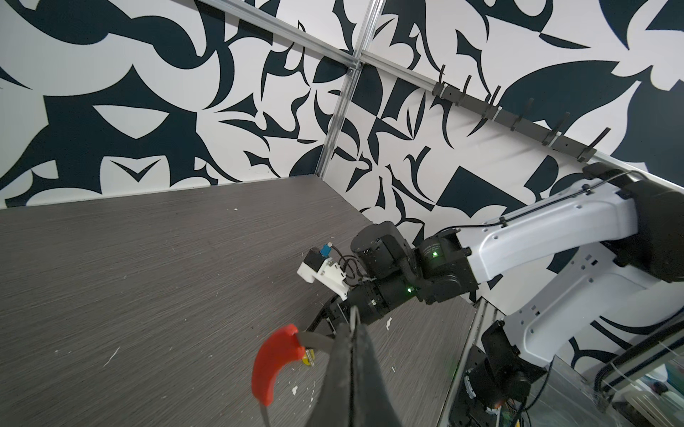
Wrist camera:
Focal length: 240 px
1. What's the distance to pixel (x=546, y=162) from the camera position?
59.1 cm
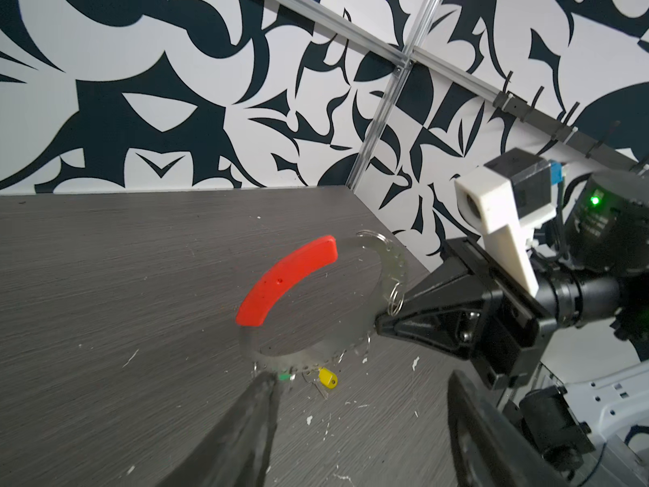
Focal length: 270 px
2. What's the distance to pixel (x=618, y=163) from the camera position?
45.7 cm
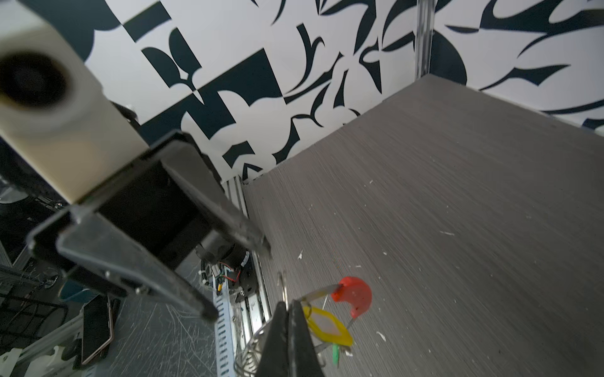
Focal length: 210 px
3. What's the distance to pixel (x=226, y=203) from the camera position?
11.7 cm
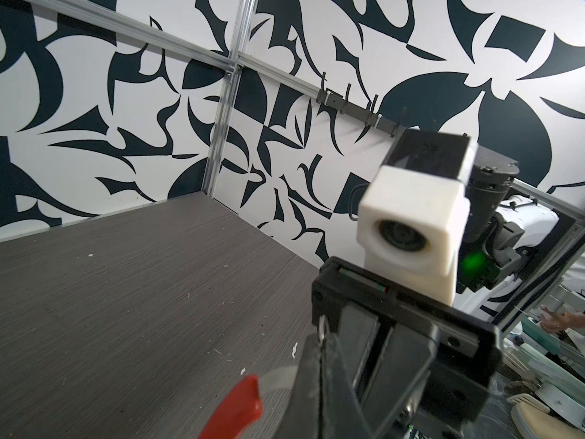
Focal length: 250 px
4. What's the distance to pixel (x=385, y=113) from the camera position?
63.2 cm
